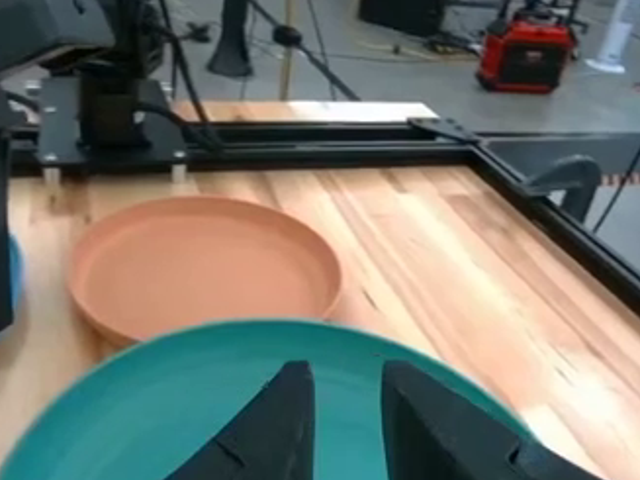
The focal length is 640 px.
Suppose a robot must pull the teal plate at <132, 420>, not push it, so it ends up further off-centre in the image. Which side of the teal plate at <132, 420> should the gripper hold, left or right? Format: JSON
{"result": "left"}

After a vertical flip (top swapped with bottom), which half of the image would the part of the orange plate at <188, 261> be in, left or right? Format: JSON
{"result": "left"}

